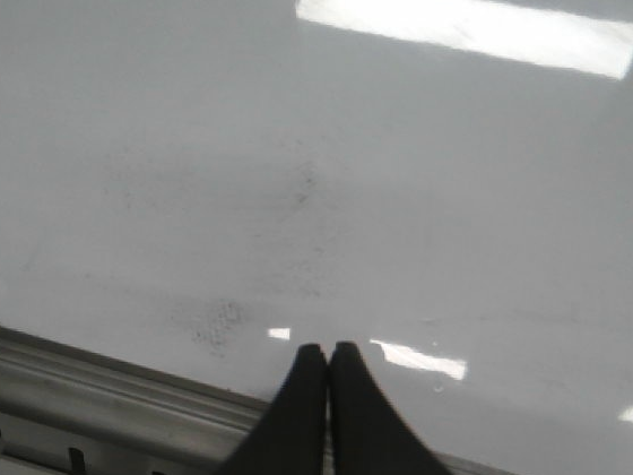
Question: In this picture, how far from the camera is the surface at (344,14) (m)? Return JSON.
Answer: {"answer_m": 0.160}

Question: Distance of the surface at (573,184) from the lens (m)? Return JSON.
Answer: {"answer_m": 0.156}

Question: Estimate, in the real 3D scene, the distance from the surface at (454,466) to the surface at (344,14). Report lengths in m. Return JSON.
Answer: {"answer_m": 0.132}

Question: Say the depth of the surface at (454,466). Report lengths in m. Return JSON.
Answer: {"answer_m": 0.155}

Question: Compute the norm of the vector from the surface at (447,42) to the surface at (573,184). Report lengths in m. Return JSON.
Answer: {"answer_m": 0.054}

